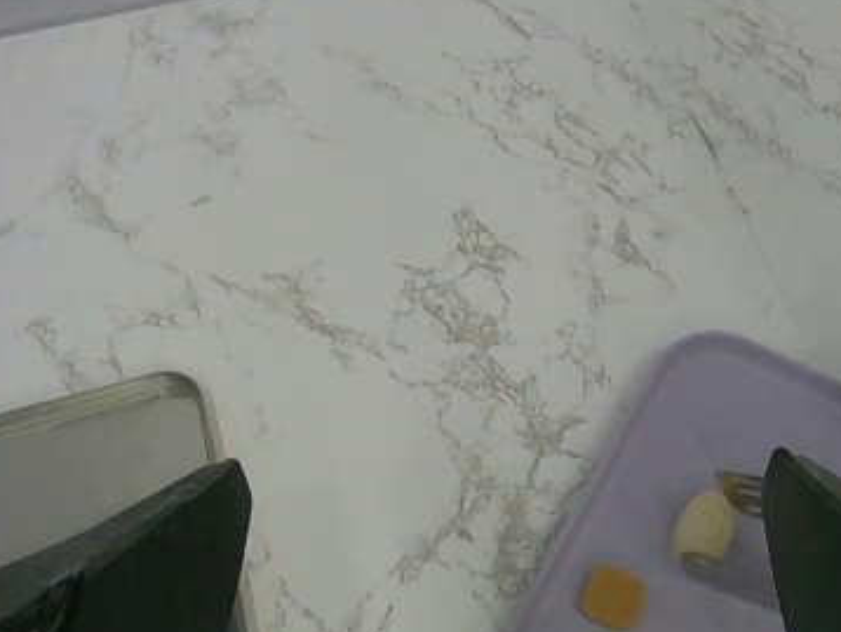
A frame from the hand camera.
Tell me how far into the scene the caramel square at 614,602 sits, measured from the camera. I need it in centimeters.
40.7 centimeters
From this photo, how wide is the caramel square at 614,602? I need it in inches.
1.1 inches
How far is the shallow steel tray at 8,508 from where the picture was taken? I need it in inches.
17.3 inches
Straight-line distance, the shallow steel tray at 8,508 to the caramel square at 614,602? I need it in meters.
0.292 meters
